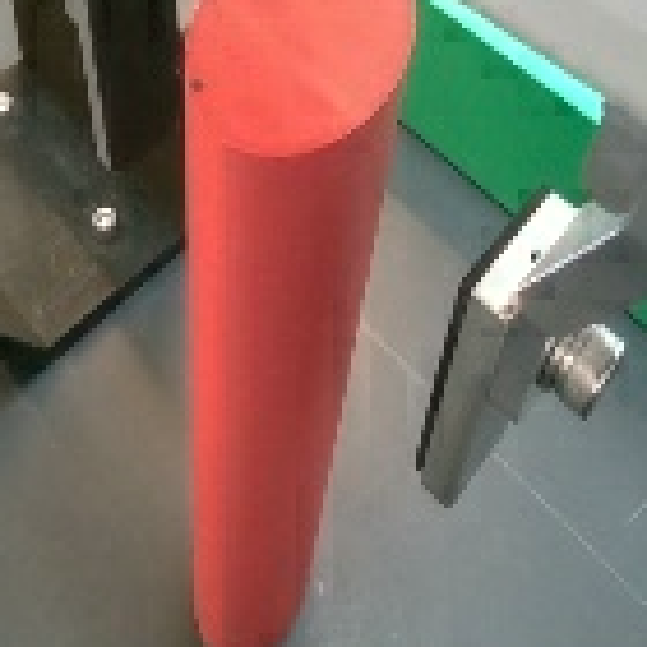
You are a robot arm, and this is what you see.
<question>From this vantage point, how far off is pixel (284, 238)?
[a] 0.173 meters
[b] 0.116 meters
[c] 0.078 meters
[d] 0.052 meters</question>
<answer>[b]</answer>
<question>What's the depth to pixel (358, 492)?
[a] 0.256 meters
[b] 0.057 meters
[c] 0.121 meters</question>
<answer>[a]</answer>
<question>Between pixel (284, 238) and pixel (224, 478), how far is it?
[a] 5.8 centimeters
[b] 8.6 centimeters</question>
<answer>[a]</answer>
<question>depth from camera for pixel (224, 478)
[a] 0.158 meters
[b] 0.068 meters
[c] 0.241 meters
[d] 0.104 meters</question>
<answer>[a]</answer>
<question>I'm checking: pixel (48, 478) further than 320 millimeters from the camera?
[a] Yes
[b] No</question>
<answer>[b]</answer>
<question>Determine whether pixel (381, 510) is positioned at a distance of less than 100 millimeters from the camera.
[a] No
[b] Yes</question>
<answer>[a]</answer>
